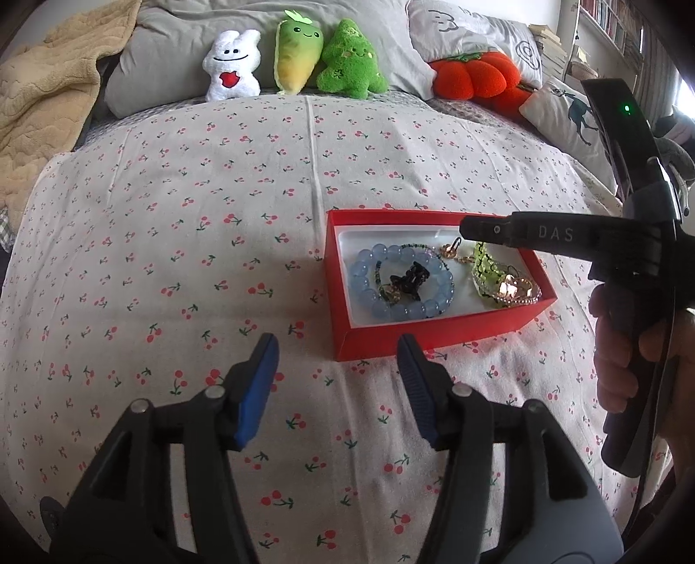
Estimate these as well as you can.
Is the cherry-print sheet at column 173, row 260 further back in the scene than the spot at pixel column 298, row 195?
No.

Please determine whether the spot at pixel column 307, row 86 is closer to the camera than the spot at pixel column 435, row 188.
No.

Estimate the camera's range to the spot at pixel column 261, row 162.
299 mm.

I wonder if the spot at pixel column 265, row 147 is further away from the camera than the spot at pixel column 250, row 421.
Yes.

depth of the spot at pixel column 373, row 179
300 mm.

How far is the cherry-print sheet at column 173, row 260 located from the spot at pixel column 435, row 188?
303 mm.

